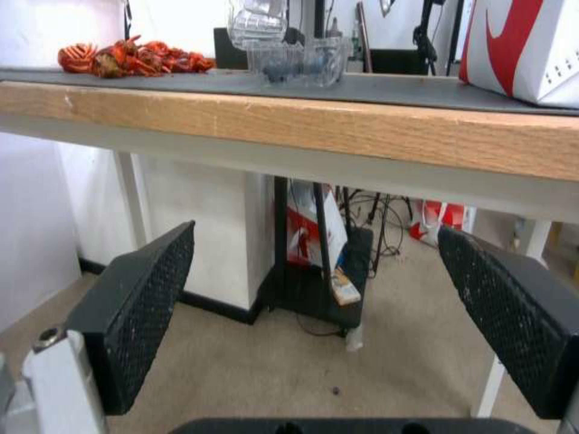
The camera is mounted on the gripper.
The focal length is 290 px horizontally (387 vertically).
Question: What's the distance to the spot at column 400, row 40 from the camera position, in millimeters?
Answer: 2469 mm

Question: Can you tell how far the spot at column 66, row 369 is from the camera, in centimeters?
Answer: 6.3 cm

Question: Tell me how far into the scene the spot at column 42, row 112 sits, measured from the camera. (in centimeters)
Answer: 28.6 cm

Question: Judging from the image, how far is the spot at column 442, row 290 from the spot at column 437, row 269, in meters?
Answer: 0.158 m

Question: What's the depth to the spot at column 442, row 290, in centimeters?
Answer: 141.3 cm

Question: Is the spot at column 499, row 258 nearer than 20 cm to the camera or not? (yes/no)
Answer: yes

